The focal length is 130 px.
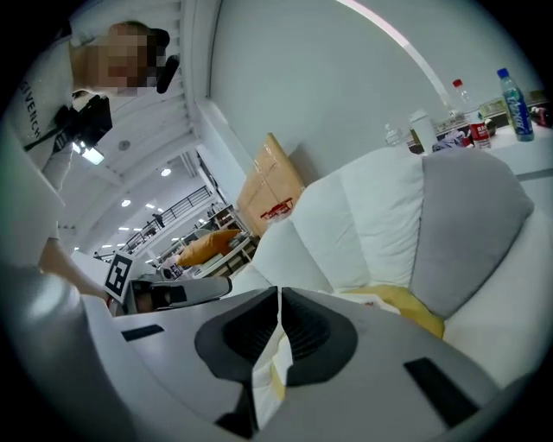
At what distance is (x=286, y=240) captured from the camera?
1.642ft

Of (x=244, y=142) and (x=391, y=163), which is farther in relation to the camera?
(x=244, y=142)

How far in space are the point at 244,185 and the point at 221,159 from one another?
916 mm

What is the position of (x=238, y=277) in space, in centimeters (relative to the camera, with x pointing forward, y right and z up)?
(50.9, -17.0, -22.9)

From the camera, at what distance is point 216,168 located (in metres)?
2.916

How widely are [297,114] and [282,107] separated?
173 mm

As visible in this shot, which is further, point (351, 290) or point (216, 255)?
point (216, 255)

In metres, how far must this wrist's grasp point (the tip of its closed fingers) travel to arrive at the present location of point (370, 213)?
0.324

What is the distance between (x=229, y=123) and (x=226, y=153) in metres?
0.477

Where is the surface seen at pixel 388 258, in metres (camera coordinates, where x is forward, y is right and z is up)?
(0.262, 0.274, -0.089)

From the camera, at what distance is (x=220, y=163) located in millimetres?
2409

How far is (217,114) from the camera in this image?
1648 millimetres

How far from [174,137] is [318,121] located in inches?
130.88

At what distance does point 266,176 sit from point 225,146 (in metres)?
1.087

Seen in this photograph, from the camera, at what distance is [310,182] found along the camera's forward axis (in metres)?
1.188

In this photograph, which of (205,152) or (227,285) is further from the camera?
(205,152)

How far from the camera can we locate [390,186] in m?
0.254

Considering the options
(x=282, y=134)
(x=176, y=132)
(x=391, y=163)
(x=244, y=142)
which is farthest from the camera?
(x=176, y=132)

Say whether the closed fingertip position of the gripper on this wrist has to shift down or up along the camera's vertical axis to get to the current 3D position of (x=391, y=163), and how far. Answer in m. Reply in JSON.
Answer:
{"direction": "up", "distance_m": 0.210}

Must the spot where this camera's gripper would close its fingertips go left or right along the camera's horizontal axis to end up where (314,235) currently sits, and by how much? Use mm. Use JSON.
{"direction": "right", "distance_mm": 131}

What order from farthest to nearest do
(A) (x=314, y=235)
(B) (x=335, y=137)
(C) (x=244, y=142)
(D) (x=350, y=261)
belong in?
(C) (x=244, y=142) → (B) (x=335, y=137) → (A) (x=314, y=235) → (D) (x=350, y=261)

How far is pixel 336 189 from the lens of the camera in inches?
15.79

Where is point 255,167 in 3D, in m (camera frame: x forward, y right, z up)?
(1.324, -0.251, 0.605)

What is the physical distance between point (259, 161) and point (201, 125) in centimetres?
207.0

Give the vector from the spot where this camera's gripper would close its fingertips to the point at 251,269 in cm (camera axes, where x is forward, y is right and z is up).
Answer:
(41.7, -10.9, -14.5)

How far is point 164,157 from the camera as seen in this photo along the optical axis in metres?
2.244

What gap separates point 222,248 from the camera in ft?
3.013
